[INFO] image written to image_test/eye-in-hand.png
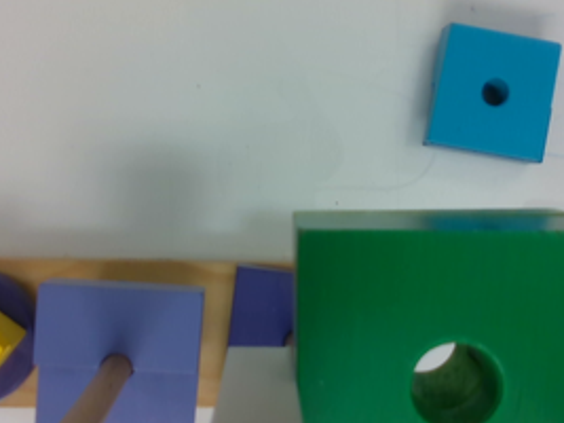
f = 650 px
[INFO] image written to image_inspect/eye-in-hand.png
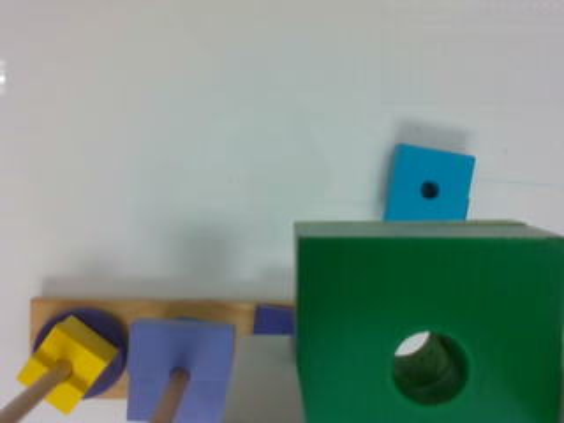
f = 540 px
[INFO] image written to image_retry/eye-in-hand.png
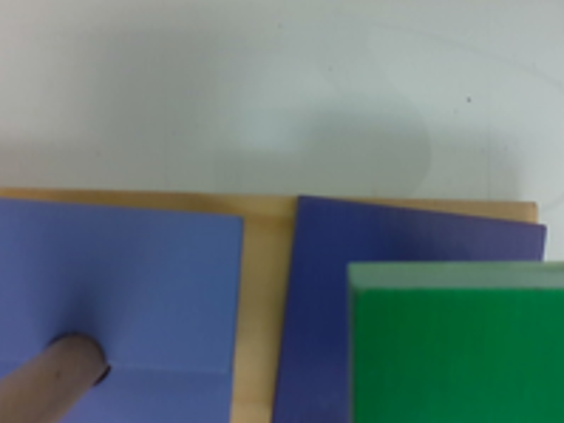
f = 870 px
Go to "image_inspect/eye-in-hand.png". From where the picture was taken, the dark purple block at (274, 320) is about 46 cm away.
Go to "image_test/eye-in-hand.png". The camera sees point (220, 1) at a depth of 40 cm.
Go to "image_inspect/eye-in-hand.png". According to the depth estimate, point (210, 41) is 49 cm from the camera.
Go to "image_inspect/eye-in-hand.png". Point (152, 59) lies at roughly 49 cm from the camera.
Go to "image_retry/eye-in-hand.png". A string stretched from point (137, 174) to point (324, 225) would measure 7 cm.
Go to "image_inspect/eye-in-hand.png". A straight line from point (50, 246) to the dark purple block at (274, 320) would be 21 cm long.
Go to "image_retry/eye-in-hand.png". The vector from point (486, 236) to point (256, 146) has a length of 9 cm.
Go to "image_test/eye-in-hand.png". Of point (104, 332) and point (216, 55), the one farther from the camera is point (216, 55).
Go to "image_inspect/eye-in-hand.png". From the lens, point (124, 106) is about 49 cm away.
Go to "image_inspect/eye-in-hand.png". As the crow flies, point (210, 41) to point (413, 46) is 18 cm.
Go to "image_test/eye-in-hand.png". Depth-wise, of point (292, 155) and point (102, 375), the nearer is point (102, 375).
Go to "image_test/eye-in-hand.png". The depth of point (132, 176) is 40 cm.
